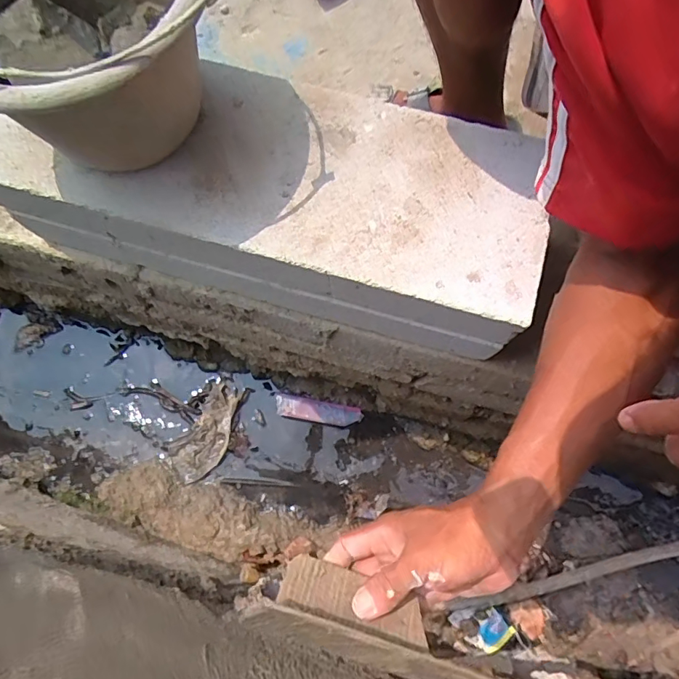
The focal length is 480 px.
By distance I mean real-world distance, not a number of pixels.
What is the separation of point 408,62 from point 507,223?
1.342ft

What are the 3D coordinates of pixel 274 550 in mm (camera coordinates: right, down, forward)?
(-113, 366, 831)

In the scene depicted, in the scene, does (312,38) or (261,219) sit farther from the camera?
(312,38)

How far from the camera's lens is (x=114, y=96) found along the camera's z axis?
0.34m

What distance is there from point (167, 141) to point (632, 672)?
3.347ft

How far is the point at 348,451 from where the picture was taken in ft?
2.92

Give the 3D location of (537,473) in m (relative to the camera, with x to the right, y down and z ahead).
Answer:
(0.136, 0.092, 0.328)

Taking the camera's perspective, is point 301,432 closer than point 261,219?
No

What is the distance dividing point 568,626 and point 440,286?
693 millimetres

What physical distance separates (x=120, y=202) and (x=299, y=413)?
0.54 meters

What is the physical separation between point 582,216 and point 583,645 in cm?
77.8

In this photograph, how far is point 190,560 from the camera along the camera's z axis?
75.6 centimetres

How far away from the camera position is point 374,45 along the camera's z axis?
70.9 cm

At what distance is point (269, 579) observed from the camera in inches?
23.03

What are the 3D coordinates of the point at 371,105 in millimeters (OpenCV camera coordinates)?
(32, -238, 486)

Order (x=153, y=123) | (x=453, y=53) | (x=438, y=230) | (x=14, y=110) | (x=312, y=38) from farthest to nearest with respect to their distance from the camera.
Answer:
(x=312, y=38), (x=453, y=53), (x=438, y=230), (x=153, y=123), (x=14, y=110)

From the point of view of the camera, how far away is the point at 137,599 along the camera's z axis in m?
0.45

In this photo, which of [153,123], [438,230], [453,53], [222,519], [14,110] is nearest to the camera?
[14,110]

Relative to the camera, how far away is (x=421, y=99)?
60.3 centimetres

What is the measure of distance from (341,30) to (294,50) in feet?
0.25

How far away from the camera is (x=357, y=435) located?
899 millimetres

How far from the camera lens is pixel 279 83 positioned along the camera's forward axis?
0.50m

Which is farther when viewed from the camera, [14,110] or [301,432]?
[301,432]
